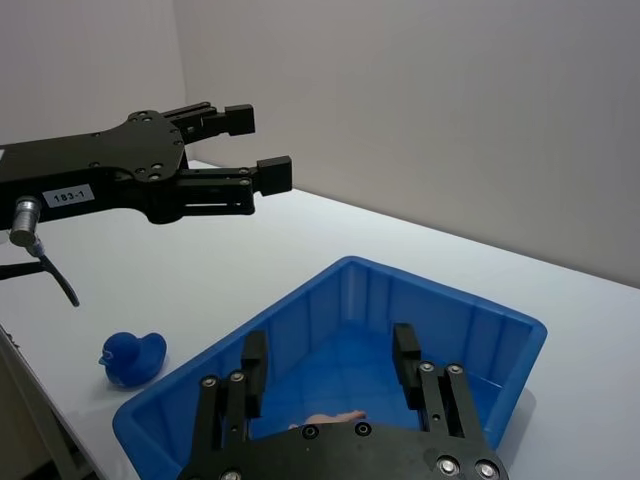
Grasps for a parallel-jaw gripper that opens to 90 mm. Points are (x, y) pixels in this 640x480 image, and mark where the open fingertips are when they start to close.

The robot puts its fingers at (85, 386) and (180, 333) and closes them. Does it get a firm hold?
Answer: Yes

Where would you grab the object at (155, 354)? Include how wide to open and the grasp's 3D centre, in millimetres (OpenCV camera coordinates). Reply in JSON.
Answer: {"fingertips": [[90, 380], [178, 339]], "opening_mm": 79, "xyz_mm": [-167, 109, 360]}

